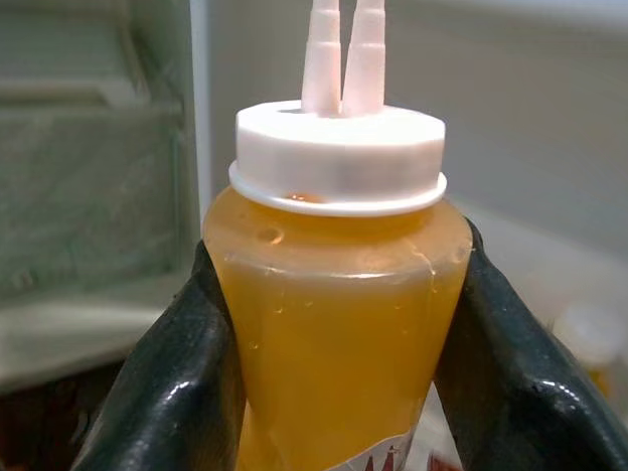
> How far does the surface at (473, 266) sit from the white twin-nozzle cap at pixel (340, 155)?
3.2 centimetres
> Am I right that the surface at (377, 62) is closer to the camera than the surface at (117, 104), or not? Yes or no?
yes
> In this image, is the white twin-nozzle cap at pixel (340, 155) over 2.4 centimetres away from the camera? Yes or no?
yes
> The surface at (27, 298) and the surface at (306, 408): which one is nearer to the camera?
the surface at (306, 408)
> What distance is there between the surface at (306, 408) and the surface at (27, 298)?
48.5 centimetres
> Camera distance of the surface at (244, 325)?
6.4 centimetres
